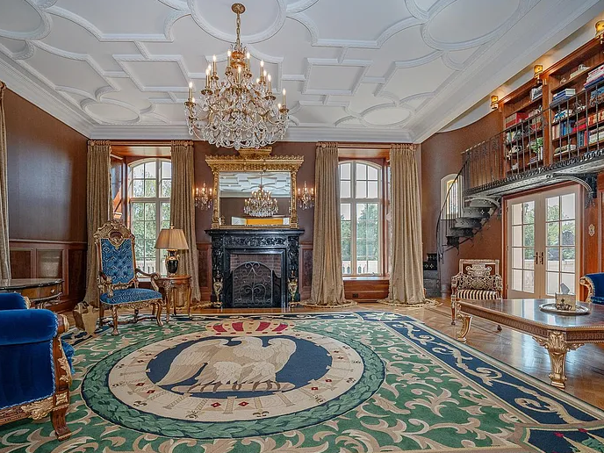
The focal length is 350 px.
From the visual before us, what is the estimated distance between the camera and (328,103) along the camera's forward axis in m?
5.94

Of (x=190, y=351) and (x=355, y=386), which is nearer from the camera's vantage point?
(x=355, y=386)

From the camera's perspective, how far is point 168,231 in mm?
5852

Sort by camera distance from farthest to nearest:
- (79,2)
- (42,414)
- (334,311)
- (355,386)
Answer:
(334,311) → (79,2) → (355,386) → (42,414)

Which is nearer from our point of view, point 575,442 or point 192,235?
point 575,442

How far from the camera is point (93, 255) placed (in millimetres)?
6670

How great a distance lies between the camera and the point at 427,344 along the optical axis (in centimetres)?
404

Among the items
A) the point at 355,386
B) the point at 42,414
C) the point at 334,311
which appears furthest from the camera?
the point at 334,311

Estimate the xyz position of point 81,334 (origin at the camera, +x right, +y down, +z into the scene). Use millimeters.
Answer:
(-2856, 1405, 4469)

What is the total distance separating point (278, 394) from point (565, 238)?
5.52 m

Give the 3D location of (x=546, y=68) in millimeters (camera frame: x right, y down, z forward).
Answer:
(3737, -2417, 5531)

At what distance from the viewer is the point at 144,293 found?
16.2ft

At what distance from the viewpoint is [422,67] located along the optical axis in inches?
189

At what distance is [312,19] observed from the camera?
12.4ft

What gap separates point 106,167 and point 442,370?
269 inches

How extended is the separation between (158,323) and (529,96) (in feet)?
23.8

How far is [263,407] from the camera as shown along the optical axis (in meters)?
2.43

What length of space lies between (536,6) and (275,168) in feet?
15.4

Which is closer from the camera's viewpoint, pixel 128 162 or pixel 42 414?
pixel 42 414

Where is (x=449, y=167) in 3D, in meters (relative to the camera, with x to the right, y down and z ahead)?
(3.64, -1.46, 8.86)

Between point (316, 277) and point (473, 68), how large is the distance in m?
4.37

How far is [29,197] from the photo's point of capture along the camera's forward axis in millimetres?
5303

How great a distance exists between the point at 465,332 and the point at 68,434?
398cm
